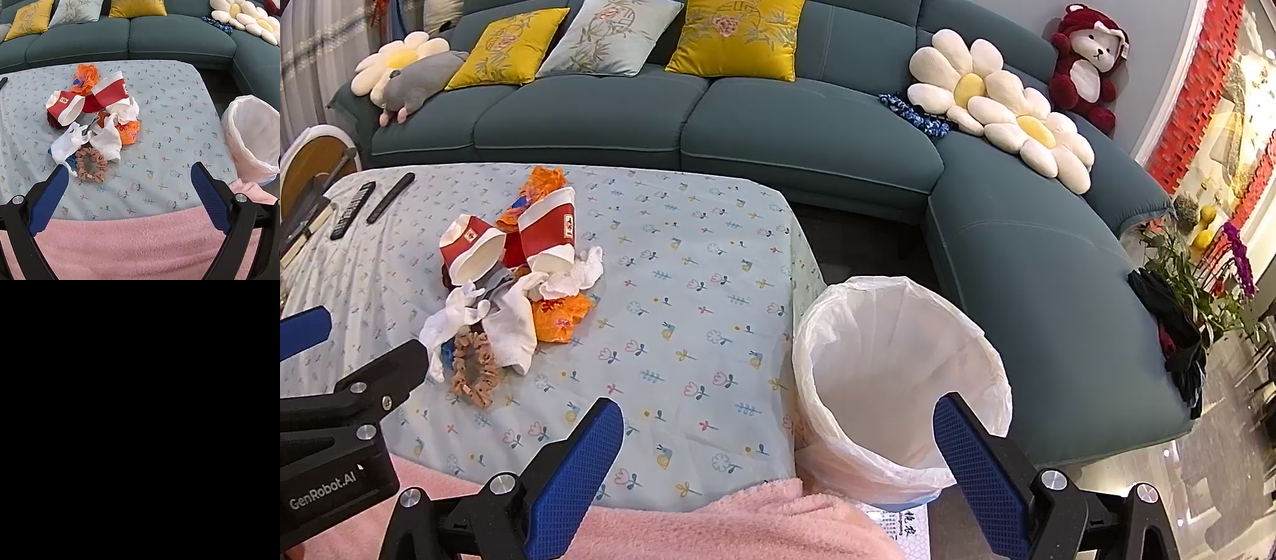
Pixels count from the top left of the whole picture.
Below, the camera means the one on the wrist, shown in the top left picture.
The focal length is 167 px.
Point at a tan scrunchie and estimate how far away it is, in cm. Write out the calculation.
Location: (91, 164)
Edge pixels: (88, 145), (94, 181)
Apparent size = sqrt((94 - 88)**2 + (181 - 145)**2) = 36 px
Real size ~ 7.3 cm
Distance from the camera = focal length * real size / apparent size = 167 * 7.3 / 36 = 33.9 cm
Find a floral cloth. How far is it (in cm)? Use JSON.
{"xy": [168, 114], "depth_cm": 41.9}
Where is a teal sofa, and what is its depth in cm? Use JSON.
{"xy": [133, 39], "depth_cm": 87.9}
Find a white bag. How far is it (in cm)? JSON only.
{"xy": [261, 141], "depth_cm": 44.1}
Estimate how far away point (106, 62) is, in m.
0.588
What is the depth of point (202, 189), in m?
0.093
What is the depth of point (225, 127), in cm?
37.7
